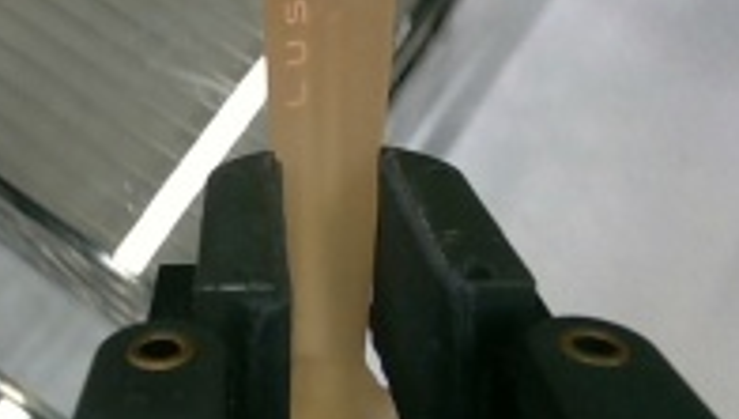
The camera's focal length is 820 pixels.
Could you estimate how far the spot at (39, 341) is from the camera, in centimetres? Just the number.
21.6
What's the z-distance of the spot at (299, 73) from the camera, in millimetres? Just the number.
84
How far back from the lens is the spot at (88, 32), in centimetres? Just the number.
25.0
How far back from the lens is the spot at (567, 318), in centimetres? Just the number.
7.7
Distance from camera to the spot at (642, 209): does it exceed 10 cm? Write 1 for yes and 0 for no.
1
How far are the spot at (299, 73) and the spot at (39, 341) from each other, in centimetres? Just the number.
16.4
